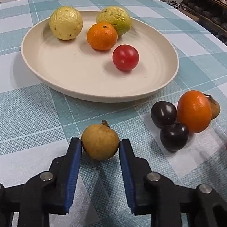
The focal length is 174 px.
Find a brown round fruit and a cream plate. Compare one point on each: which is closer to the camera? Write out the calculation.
Brown round fruit: pixel (100, 146), depth ≈ 13.2 cm
Cream plate: pixel (77, 79), depth ≈ 21.8 cm
Compare the depths: 13.2 < 21.8
Closer: brown round fruit
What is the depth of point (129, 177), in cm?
8.2
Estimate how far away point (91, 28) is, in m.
0.26
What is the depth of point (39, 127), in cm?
17.1
